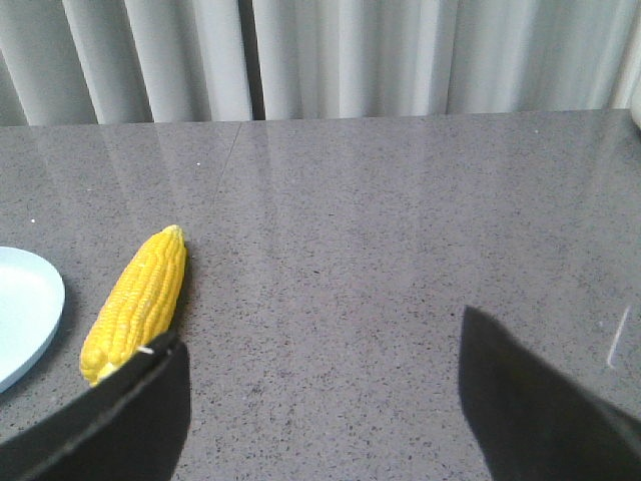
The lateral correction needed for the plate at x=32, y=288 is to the left.
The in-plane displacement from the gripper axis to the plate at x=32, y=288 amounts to 0.257 m to the left and 0.132 m down.
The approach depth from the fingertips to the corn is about 0.212 m.
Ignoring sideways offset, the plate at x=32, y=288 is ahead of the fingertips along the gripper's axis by 0.294 m.
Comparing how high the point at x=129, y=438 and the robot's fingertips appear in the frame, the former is lower.
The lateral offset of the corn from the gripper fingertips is 0.134 m to the left.
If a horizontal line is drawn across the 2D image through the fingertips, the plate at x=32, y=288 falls above it.
